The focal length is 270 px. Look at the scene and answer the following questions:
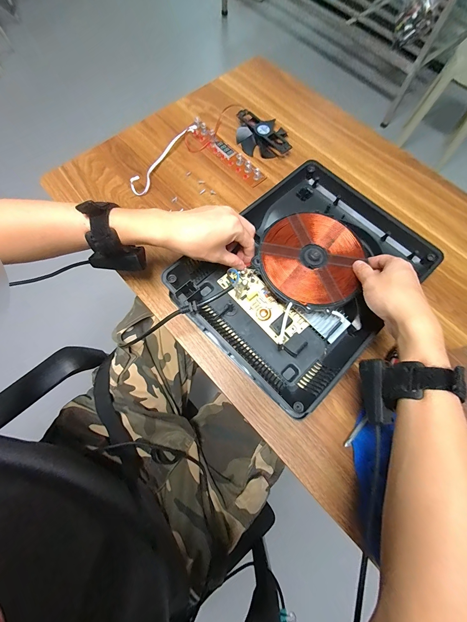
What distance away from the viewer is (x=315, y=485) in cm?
34.8

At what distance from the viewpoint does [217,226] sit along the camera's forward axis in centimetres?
33.7

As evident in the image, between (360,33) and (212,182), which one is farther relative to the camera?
(360,33)

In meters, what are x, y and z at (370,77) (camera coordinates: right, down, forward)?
(0.827, -1.408, 1.605)

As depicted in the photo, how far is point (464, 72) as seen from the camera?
1228mm

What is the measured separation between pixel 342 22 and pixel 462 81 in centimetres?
78.6

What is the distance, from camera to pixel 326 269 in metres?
0.383

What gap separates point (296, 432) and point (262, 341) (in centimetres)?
13.2

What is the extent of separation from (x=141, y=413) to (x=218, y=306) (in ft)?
0.763

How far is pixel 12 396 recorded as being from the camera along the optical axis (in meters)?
0.453

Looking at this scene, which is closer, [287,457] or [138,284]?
[287,457]

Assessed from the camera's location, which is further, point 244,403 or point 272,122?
point 272,122

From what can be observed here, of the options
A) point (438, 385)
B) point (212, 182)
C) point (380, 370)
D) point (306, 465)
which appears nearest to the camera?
point (438, 385)

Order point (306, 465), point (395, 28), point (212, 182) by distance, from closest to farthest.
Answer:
point (306, 465)
point (212, 182)
point (395, 28)

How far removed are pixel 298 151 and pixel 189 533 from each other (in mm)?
717

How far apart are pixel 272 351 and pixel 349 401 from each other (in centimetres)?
13.3

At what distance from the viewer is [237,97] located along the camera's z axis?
59.4 cm

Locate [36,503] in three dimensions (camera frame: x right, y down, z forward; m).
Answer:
(-0.214, 0.210, 0.291)

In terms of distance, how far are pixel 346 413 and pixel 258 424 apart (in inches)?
4.97

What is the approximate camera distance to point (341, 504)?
0.342 m

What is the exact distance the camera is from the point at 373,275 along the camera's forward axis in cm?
32.9

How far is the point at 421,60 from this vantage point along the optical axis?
4.426 ft

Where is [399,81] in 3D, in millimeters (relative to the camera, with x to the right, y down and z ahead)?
(942, -1308, 1516)
